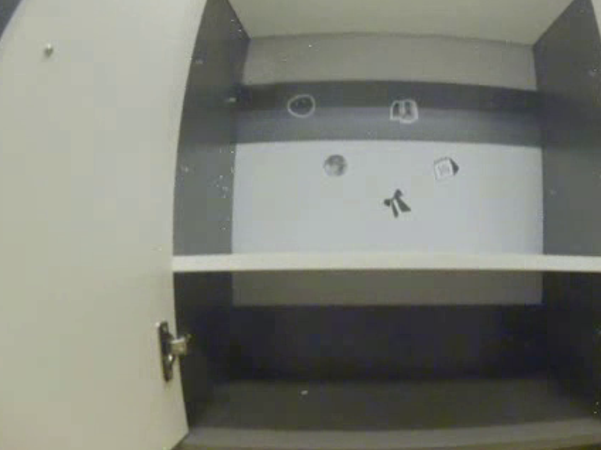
Where in the image do you see the cabinet, and how far from the camera (in inches)?
397,413, 19 inches
Is distance camera to the spot at 61,317 smaller than 7 inches?
Nope
The spot at 253,211 and the spot at 170,30: distance (inches)?
15 inches
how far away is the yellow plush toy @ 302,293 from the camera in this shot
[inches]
No yellow plush toy visible
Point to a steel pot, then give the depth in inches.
Can't see any steel pot
